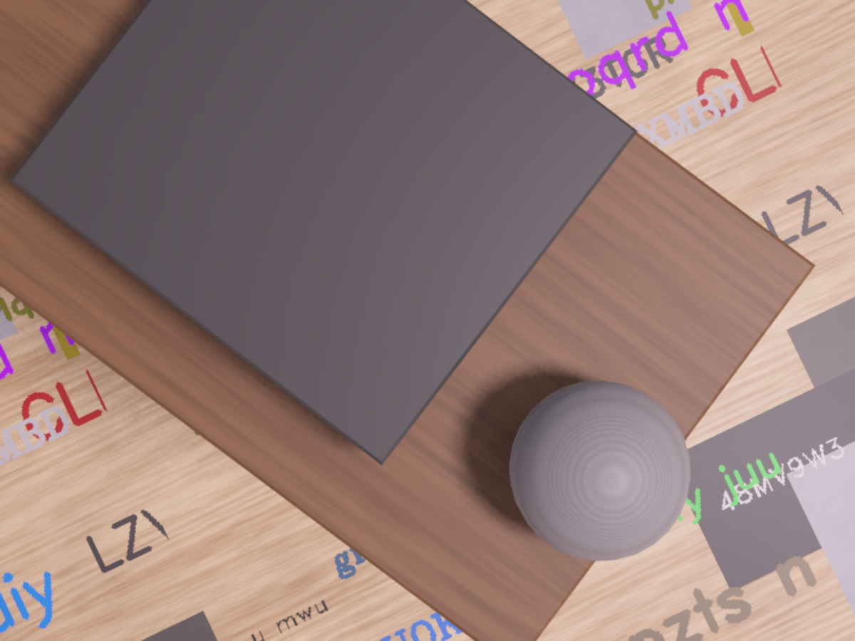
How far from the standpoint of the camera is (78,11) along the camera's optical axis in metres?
0.287

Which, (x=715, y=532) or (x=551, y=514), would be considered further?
(x=715, y=532)

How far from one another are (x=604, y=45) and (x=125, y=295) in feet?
1.254

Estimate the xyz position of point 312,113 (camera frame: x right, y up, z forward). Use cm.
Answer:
(-2.5, 4.5, 26.2)

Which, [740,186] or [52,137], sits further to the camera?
[740,186]

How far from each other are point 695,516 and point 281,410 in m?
0.368

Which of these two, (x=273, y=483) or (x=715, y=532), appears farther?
(x=715, y=532)

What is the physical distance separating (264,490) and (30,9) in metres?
0.355

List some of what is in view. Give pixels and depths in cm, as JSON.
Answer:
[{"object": "ball", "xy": [600, 471], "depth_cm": 24.7}]

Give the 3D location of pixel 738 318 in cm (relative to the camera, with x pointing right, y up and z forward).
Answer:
(7.5, 0.0, 28.7)

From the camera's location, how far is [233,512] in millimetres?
604

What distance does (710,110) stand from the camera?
23.87 inches

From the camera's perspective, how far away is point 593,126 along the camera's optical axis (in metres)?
0.262

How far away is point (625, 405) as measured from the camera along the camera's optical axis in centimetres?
25.5

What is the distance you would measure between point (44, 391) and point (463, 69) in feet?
1.335

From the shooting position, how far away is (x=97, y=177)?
0.858ft

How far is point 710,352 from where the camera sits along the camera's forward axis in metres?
0.287

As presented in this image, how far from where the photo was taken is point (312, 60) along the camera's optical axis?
0.262m
